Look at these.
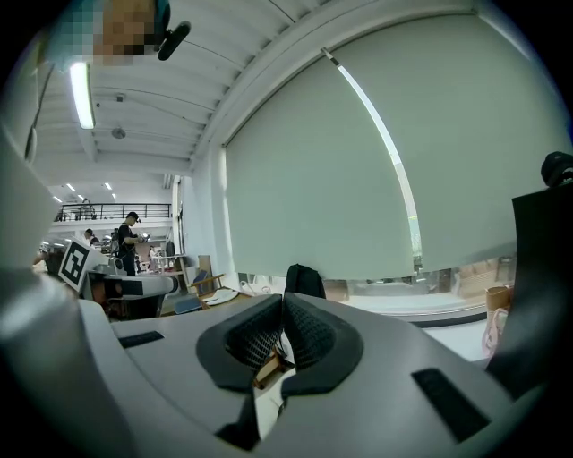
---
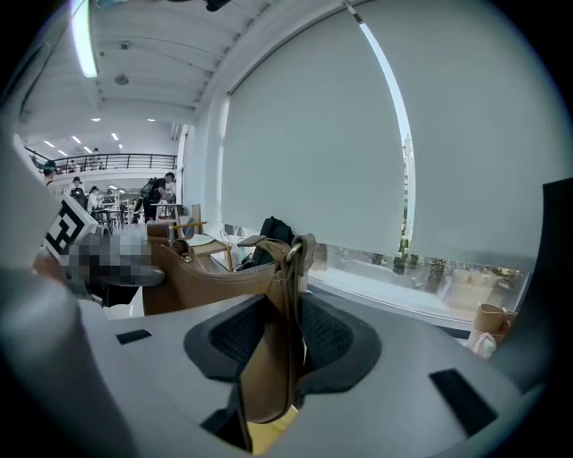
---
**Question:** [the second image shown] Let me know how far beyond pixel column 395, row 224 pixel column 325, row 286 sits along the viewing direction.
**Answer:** 35.3 cm

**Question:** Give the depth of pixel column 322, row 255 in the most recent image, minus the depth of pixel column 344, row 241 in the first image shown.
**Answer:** 40.6 cm

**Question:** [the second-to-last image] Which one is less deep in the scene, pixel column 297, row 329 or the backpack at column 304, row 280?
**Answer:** pixel column 297, row 329

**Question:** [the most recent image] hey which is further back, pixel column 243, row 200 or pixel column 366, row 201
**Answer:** pixel column 243, row 200

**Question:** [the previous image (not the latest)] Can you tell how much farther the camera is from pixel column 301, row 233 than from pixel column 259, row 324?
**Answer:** 87.9 cm

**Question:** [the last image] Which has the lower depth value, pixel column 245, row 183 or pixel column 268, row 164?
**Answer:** pixel column 268, row 164

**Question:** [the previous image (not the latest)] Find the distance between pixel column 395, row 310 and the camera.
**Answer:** 71.8 cm

